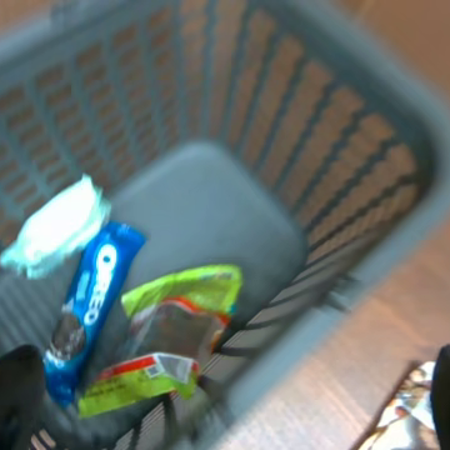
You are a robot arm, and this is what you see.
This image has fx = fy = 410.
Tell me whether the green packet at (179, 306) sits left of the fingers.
yep
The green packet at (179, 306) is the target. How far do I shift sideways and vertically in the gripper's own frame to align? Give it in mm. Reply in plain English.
The sideways and vertical offset from the gripper's axis to the green packet at (179, 306) is 53 millimeters left and 179 millimeters down.
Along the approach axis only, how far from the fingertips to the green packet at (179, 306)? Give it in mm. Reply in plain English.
The fingertips would draw level with the green packet at (179, 306) after a forward move of 259 millimeters.
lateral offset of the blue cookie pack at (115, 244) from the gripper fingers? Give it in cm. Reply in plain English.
Laterally, the blue cookie pack at (115, 244) lies away from the gripper tips by 13.2 centimeters left.
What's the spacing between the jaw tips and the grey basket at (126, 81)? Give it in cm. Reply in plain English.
The grey basket at (126, 81) is located 34.0 centimeters from the end effector's fingertips.
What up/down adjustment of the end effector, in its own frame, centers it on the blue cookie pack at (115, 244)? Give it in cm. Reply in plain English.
For the arm to point straight at the blue cookie pack at (115, 244), its up/down shift in the gripper frame is 14.7 centimeters down.
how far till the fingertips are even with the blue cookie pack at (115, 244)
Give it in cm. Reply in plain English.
Depth-wise, along the approach, the blue cookie pack at (115, 244) lies in front of the fingers by 33.0 centimeters.
